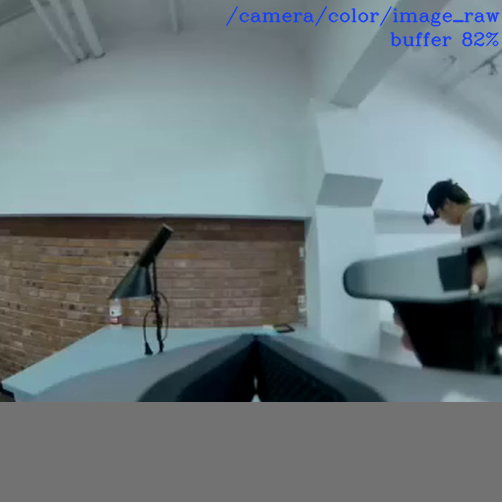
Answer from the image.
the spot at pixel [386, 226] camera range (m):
1.44
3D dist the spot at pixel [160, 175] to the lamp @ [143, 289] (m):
0.78
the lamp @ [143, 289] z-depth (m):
0.57
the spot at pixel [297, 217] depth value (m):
1.26
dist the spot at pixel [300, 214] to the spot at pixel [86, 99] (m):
1.69
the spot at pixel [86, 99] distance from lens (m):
1.28
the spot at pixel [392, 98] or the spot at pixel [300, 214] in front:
spot at pixel [300, 214]
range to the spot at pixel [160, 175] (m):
1.20
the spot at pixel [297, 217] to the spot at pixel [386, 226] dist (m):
0.76
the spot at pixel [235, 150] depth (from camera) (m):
1.32
